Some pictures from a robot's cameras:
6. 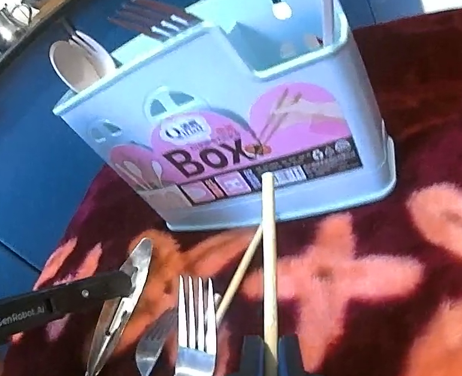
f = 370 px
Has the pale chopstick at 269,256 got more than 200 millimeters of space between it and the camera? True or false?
False.

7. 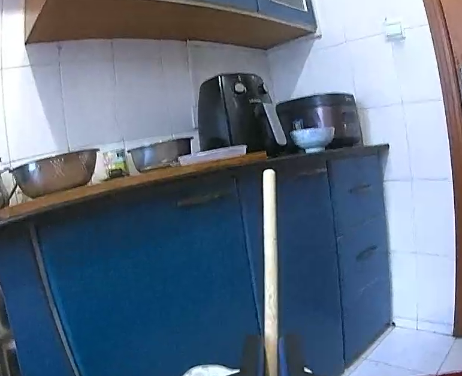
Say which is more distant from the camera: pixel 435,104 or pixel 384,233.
I'd go with pixel 384,233.

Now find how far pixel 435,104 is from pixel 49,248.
I'd say 1300 millimeters.

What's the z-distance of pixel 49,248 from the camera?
Roughly 571 millimeters from the viewpoint.

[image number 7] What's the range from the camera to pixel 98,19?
Depth: 1012 millimeters.

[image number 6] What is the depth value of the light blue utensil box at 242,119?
Looks like 197 millimeters.

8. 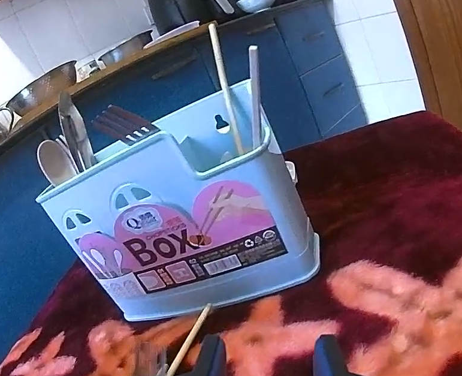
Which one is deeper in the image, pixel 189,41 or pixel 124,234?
Pixel 189,41 is farther.

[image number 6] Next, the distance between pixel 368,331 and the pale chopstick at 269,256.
The distance is about 70 millimeters.

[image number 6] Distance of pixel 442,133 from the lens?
That's 228 millimeters.

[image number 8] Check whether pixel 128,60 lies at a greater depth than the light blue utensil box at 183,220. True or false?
True.

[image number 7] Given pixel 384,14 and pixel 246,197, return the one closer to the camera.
It's pixel 246,197.

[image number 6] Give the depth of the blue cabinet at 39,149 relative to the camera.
The camera is 637 millimeters from the blue cabinet at 39,149.

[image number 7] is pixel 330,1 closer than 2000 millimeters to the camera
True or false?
True.

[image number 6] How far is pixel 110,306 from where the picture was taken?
262 millimeters from the camera.

